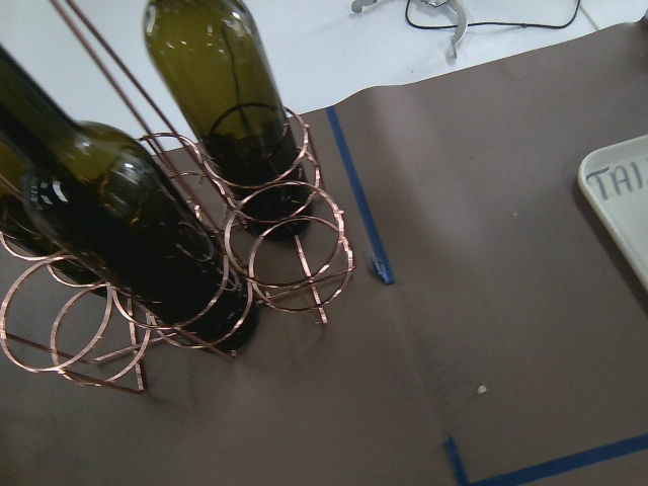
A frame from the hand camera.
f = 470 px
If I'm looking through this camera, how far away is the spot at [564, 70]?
Approx. 50.7 cm
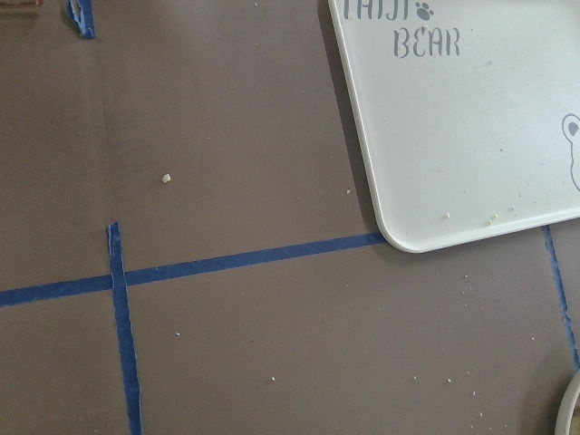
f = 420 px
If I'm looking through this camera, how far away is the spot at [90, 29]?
Approx. 30.6 cm
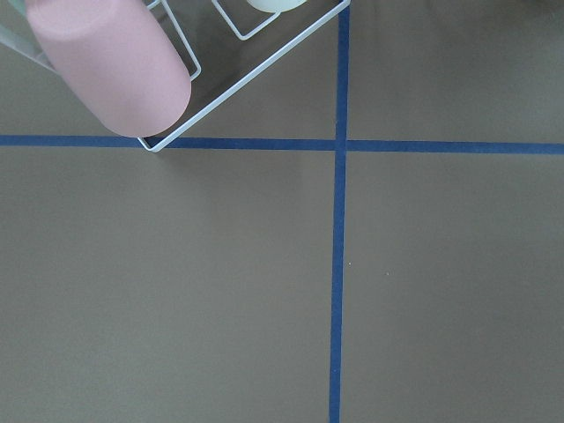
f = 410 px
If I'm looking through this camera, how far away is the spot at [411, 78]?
Approx. 36.5 cm
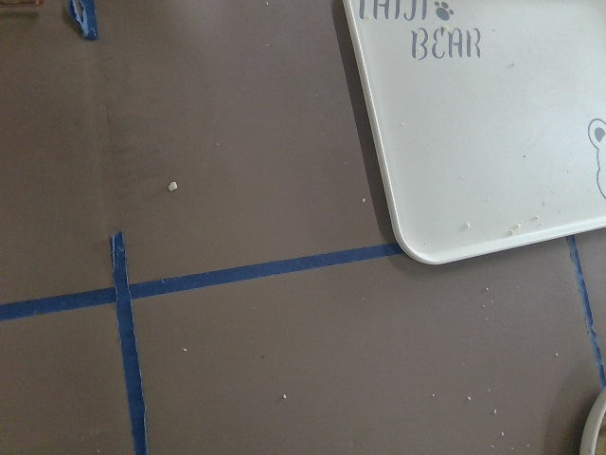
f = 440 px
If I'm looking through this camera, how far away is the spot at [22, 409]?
Approx. 25.9 cm
